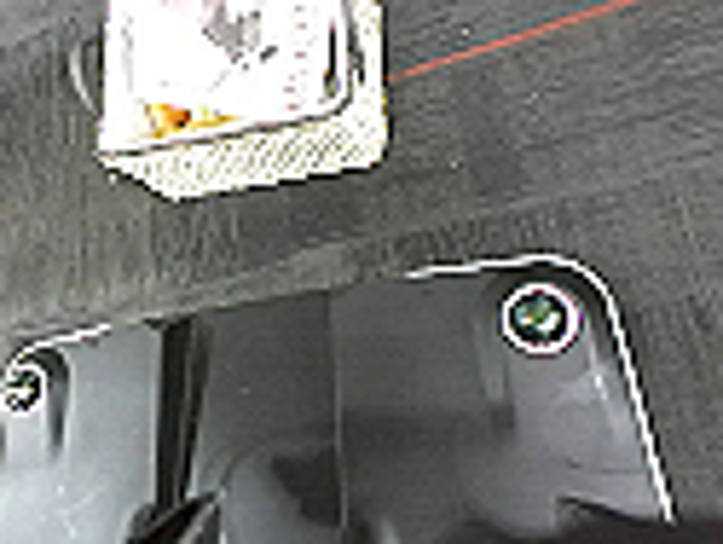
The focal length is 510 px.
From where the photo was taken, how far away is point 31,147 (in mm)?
959

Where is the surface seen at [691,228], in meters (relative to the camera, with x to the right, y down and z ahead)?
(0.392, -0.052, 0.646)

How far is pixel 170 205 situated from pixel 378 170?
1.209 feet

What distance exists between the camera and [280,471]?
18.29 inches

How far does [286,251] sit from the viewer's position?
0.780m

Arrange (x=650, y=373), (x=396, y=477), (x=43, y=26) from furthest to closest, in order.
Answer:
1. (x=43, y=26)
2. (x=650, y=373)
3. (x=396, y=477)

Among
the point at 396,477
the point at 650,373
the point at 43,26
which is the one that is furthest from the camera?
the point at 43,26

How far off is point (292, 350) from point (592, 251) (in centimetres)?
41.0

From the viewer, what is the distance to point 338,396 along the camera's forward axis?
0.447 metres

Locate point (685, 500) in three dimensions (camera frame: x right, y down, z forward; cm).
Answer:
(36.3, 25.8, 60.4)

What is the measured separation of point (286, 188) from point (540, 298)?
0.493 meters

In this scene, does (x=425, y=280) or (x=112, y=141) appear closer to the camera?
(x=425, y=280)

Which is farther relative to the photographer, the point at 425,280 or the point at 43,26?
the point at 43,26

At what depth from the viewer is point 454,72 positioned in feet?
2.482

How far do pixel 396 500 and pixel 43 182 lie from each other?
0.917m

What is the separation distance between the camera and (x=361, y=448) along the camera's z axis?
42.7cm

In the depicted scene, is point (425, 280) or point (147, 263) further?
point (147, 263)

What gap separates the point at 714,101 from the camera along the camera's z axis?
66.1 centimetres

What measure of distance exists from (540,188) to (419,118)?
20.0 centimetres

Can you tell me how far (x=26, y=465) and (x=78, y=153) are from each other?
0.629m

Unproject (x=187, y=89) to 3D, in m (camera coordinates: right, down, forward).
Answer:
(-0.249, -0.261, 0.702)

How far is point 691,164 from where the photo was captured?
657 millimetres

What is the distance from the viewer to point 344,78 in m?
0.600
